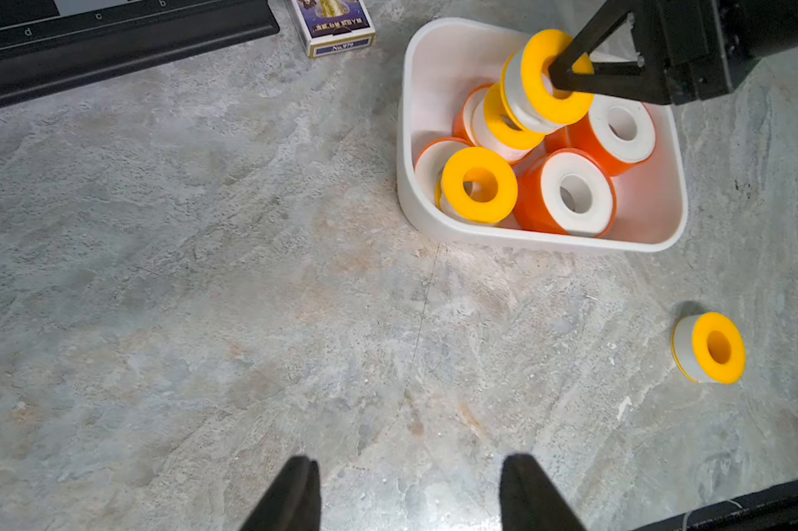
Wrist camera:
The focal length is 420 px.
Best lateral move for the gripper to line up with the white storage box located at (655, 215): right.
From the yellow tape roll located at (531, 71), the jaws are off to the left as seen in the photo.
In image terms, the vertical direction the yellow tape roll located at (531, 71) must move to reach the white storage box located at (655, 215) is down.
